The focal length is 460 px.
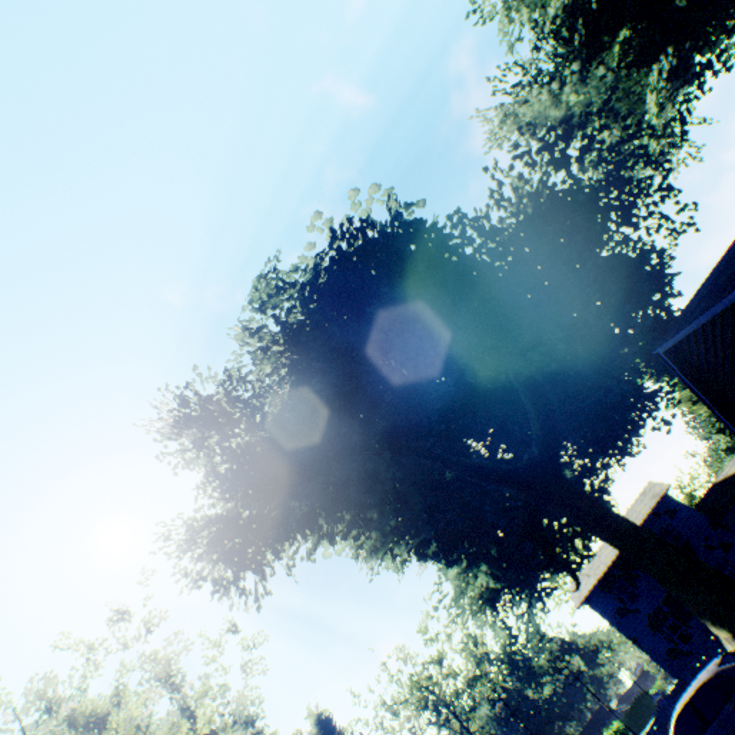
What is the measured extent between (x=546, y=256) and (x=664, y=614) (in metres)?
27.0

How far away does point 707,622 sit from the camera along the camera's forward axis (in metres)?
18.4

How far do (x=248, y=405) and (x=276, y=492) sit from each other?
4104 millimetres

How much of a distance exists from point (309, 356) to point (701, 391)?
49.6 feet

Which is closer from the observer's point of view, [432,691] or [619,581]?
[619,581]

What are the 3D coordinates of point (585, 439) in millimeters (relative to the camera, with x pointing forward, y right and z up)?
(23900, 11093, -3738)

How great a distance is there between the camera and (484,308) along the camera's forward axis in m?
18.2

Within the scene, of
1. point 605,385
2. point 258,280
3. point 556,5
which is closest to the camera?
point 605,385

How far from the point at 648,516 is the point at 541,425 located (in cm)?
2056

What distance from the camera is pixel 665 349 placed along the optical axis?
13913 millimetres

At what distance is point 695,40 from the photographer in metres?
29.3

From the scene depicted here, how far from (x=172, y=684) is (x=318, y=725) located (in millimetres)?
18450

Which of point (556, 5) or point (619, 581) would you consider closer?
point (556, 5)

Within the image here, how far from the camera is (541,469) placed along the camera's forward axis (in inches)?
885

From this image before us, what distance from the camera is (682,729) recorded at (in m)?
9.48

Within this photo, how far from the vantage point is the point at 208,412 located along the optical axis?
821 inches

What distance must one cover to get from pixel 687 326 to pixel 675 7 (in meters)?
28.8

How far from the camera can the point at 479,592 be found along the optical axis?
2554cm

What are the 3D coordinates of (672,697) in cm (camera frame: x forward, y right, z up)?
(2559, 1690, -1835)

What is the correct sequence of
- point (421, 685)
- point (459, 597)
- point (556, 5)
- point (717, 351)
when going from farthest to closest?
1. point (421, 685)
2. point (556, 5)
3. point (459, 597)
4. point (717, 351)

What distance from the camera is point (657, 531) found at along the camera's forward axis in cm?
3395

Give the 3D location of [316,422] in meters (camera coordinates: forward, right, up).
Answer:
(20.32, -2.32, -2.49)
